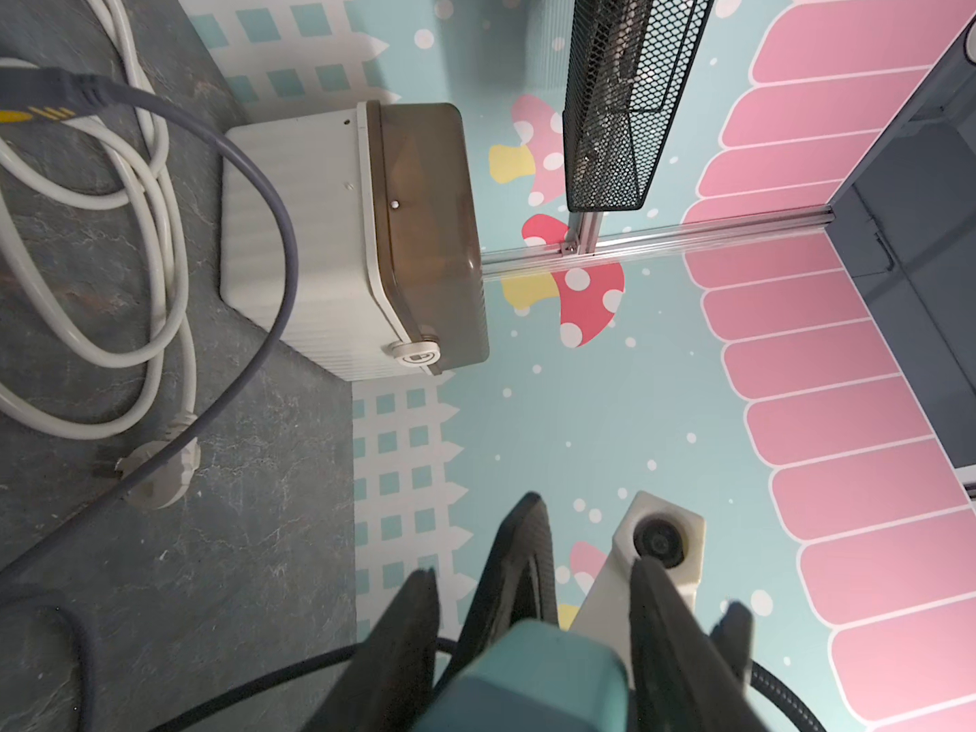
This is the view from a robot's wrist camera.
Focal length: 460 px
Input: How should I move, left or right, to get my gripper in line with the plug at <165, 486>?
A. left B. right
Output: A
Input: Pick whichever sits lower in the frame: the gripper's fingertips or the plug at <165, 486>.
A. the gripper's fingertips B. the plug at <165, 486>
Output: A
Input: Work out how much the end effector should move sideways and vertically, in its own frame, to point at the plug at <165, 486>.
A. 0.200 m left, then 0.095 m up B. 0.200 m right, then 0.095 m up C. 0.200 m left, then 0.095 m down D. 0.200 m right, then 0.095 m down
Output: C
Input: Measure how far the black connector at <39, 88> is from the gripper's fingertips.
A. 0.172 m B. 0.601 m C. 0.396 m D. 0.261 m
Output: A
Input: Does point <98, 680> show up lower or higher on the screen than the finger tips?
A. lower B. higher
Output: A
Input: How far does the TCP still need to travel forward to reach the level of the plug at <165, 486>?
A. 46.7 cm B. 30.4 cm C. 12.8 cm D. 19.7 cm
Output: C
